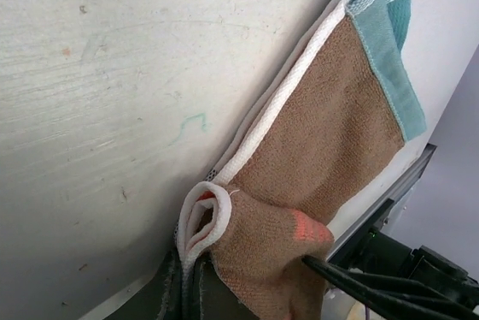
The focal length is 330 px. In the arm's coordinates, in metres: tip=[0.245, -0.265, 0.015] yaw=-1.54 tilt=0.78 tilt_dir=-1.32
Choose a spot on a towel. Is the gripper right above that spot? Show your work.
Towel: at (334, 120)
Going straight down, the gripper lands at: (181, 243)
Offset right in the image ~ 0.096 m
Offset up in the image ~ 0.033 m
Image right, in the arm's axes = (cos(yaw), sin(yaw)) = (cos(-1.54), sin(-1.54)) = (0.031, -1.000)
Image up, in the arm's axes = (-sin(yaw), cos(yaw)) = (1.000, 0.031)
Move = offset right * image right + offset up * image up = 0.096 * (0.031, -1.000) + 0.033 * (1.000, 0.031) = (0.036, -0.095) m
Goal = tip + move = (0.245, -0.265) + (0.036, -0.095) = (0.281, -0.360) m
Distance to move = sqrt(0.036**2 + (-0.095)**2) = 0.102 m
Lined up (within 0.02 m)? 0.102 >= 0.02, so no
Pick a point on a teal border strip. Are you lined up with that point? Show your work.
Teal border strip: at (375, 26)
Going straight down, the gripper lands at: (181, 243)
Offset right in the image ~ 0.111 m
Offset up in the image ~ 0.078 m
Image right, in the arm's axes = (cos(yaw), sin(yaw)) = (cos(-1.54), sin(-1.54)) = (0.031, -1.000)
Image up, in the arm's axes = (-sin(yaw), cos(yaw)) = (1.000, 0.031)
Move = offset right * image right + offset up * image up = 0.111 * (0.031, -1.000) + 0.078 * (1.000, 0.031) = (0.081, -0.109) m
Goal = tip + move = (0.245, -0.265) + (0.081, -0.109) = (0.326, -0.374) m
Distance to move = sqrt(0.081**2 + (-0.109)**2) = 0.136 m
Lined up (within 0.02 m)? 0.136 >= 0.02, so no
